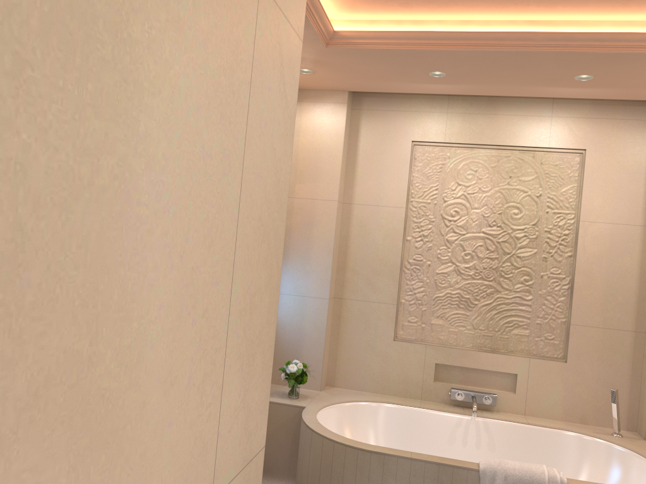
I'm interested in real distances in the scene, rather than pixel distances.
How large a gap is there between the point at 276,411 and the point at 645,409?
7.05ft

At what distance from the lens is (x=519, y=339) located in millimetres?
3535

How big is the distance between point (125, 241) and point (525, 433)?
3.39m

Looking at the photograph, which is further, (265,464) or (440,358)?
(440,358)

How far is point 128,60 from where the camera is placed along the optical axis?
0.43 meters

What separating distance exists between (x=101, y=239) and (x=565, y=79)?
123 inches

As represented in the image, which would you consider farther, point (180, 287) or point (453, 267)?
point (453, 267)

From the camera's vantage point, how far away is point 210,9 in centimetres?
55

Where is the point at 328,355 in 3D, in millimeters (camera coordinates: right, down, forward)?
(36, 767, 3769)

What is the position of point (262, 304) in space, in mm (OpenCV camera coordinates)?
(-86, 88, 794)

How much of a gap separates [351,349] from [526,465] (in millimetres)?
1445

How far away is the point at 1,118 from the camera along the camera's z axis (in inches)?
12.3

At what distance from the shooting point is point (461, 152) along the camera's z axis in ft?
11.9

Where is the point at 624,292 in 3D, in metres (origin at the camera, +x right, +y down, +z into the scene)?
(1.82, 0.31, 3.39)

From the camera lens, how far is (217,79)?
1.92 ft

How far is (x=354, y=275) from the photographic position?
3.75 metres

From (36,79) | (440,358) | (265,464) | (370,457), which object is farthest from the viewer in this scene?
(440,358)

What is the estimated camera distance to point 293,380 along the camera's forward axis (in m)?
3.37

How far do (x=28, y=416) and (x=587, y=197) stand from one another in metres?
3.60

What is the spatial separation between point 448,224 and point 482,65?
1081 millimetres

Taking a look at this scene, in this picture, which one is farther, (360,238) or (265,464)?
(360,238)

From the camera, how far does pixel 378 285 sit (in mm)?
3713

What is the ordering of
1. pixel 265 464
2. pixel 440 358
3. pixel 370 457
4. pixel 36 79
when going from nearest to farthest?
1. pixel 36 79
2. pixel 370 457
3. pixel 265 464
4. pixel 440 358
